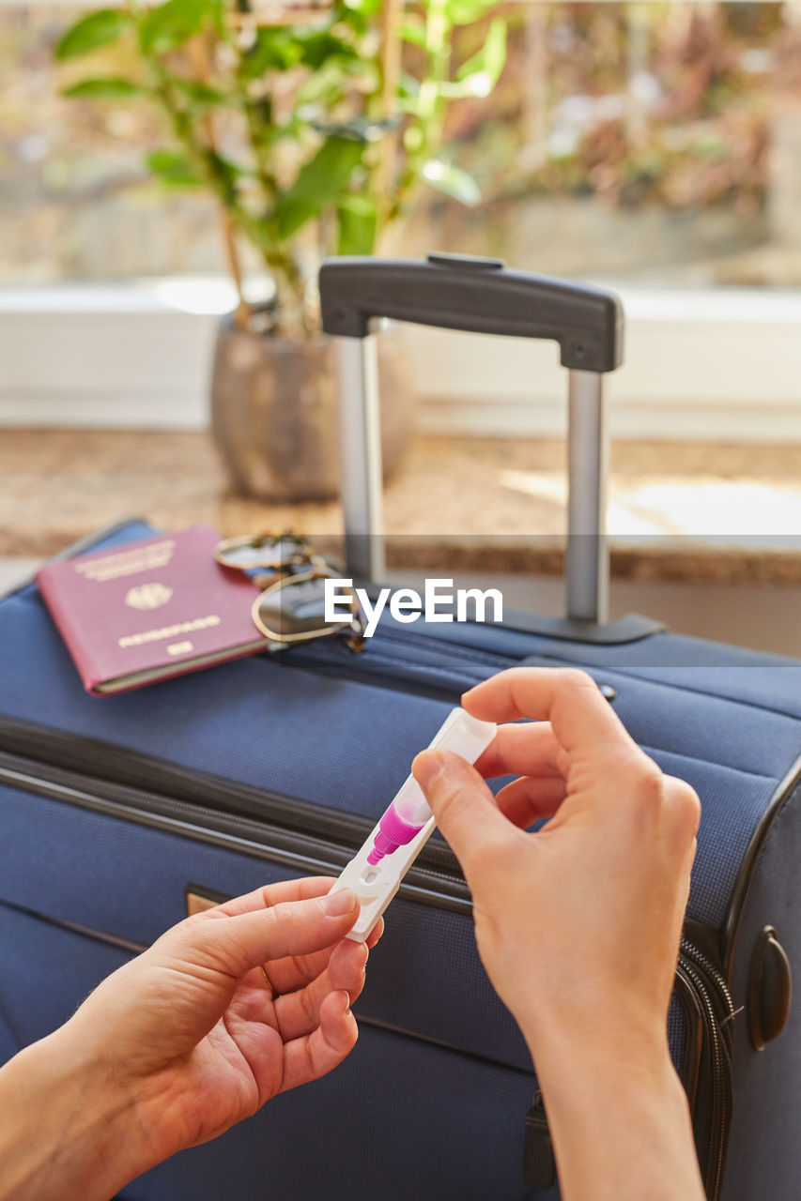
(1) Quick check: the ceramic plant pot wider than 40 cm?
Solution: no
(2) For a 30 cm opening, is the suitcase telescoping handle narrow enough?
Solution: yes
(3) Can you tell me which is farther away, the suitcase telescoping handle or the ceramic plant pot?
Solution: the ceramic plant pot
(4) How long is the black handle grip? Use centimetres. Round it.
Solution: 17 cm
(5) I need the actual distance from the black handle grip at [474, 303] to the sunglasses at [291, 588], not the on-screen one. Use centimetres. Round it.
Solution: 19 cm
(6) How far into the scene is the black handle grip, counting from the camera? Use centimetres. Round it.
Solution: 97 cm
